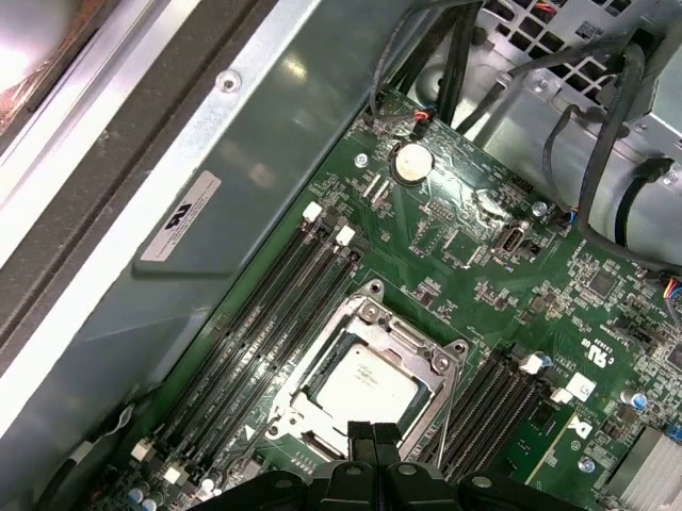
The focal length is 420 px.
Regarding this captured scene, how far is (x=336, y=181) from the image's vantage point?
23.0 cm

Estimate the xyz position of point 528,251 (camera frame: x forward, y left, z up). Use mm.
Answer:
(224, -100, 5)

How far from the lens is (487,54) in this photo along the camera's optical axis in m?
0.251

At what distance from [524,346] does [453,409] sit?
5.2 centimetres

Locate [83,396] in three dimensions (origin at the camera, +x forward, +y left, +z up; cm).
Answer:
(14.6, 9.0, -4.7)

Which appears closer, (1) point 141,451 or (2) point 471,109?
(1) point 141,451

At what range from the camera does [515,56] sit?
24.5cm

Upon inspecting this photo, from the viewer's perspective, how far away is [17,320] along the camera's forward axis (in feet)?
0.259

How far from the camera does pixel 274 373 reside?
0.737ft

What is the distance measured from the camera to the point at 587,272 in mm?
230

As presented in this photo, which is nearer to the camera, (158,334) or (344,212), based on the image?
(158,334)

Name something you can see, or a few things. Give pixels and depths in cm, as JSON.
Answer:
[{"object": "green motherboard", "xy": [512, 289], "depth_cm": 22.9}, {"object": "cpu cover", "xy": [396, 333], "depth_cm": 22.1}]

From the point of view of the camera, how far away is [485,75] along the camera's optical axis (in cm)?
25.1

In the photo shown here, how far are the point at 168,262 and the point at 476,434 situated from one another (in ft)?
0.595

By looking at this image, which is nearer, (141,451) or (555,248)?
(141,451)

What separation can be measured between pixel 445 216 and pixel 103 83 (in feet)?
0.723

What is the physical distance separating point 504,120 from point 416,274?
10.7cm

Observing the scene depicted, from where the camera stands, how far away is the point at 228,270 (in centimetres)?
20.5
